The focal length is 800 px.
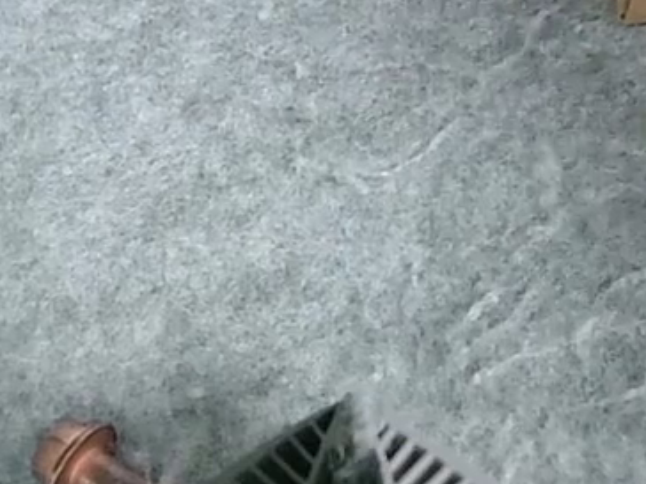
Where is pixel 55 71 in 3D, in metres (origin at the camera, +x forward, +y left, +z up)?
(0.233, 0.074, 0.047)

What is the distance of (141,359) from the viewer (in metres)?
0.191

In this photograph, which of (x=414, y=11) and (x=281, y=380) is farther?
(x=414, y=11)

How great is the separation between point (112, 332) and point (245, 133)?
0.199 ft

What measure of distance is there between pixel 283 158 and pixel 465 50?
55mm

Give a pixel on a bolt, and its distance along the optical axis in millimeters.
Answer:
(86, 465), 171 millimeters

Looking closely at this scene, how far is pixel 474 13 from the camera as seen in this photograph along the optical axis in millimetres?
215

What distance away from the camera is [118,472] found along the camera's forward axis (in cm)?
17.1

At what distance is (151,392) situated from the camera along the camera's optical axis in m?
0.187

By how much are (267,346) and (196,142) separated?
2.39 inches

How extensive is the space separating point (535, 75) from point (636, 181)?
39 millimetres

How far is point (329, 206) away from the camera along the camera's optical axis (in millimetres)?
198

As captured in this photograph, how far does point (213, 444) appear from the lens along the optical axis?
7.03 inches

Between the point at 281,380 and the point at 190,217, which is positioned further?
the point at 190,217

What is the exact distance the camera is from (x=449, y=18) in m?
0.216

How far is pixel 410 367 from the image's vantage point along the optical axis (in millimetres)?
177

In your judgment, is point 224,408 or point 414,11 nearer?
point 224,408

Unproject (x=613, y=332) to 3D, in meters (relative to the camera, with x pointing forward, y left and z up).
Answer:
(0.171, -0.064, -0.020)
